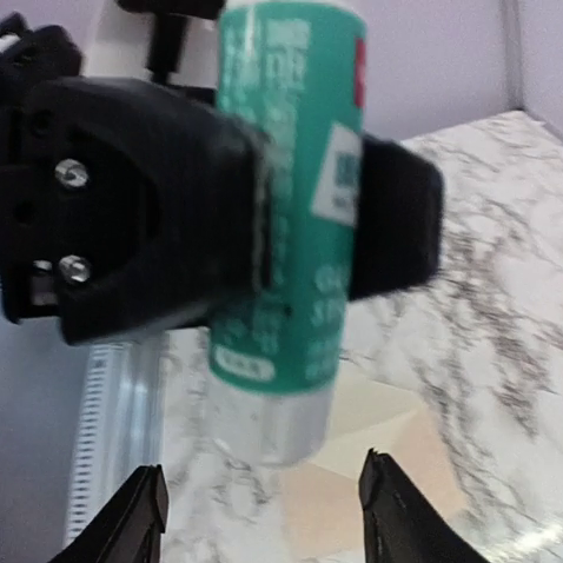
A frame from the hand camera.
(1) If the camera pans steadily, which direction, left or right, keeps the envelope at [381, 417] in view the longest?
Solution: Right
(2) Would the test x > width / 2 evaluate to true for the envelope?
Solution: Yes
